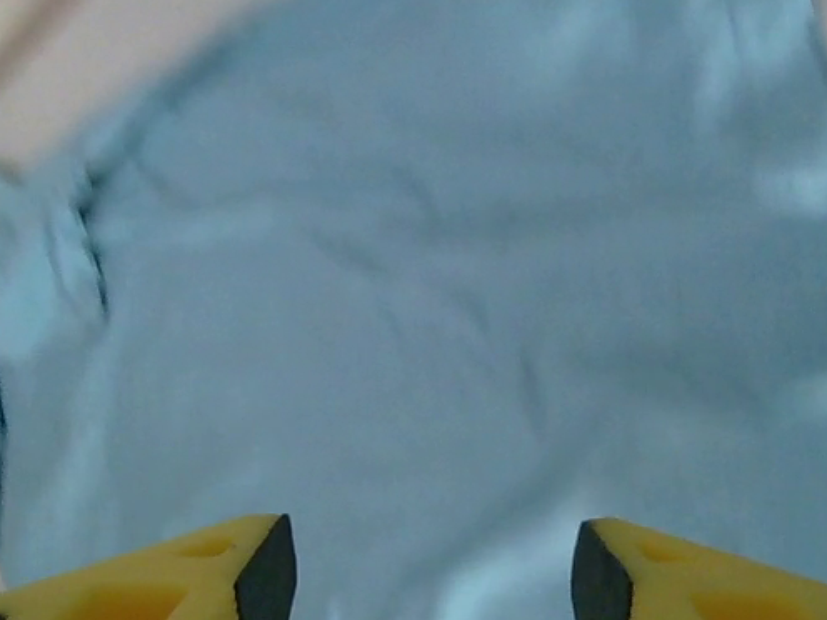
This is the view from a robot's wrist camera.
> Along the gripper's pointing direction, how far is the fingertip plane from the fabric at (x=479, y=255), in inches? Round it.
~8 inches.
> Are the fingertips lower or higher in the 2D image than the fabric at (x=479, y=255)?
Lower.
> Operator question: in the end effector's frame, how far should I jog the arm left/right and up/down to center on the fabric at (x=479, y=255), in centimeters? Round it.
Right by 2 centimeters; down by 4 centimeters.
